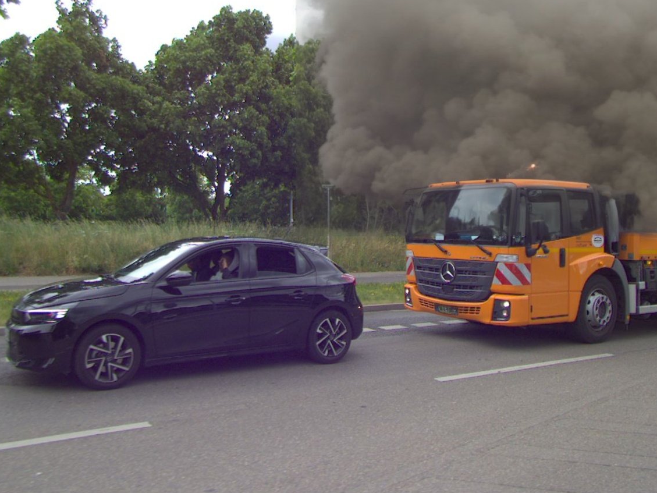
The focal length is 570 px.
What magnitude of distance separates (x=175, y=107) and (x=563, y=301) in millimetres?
15576

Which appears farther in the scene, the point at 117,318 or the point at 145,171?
the point at 145,171

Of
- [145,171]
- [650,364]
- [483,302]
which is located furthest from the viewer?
[145,171]

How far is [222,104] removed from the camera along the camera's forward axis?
20261 mm

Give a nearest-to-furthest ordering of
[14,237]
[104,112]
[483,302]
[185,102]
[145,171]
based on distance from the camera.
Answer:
[483,302], [14,237], [104,112], [185,102], [145,171]

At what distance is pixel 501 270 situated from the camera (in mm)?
7867

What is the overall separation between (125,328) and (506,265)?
4.96 m

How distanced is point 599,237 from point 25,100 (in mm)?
16235

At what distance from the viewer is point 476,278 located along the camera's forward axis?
8153 mm

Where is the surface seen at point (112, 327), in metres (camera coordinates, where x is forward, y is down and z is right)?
(5.37, 0.75, -2.08)

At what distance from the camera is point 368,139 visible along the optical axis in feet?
77.1

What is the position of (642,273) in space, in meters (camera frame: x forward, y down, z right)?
(9.41, 0.41, 4.91)

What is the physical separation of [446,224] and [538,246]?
1360mm

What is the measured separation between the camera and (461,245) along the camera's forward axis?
8.36 m

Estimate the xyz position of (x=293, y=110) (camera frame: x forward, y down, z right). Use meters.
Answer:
(23.62, -5.42, -1.50)

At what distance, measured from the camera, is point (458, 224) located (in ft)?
28.3

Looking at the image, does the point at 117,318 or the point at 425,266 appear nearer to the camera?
the point at 117,318

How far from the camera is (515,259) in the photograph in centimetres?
784

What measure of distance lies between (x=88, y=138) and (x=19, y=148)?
476 centimetres

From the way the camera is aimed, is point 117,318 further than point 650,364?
No

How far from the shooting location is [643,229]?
375 inches

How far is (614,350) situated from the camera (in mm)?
7699

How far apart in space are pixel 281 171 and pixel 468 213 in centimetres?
1699
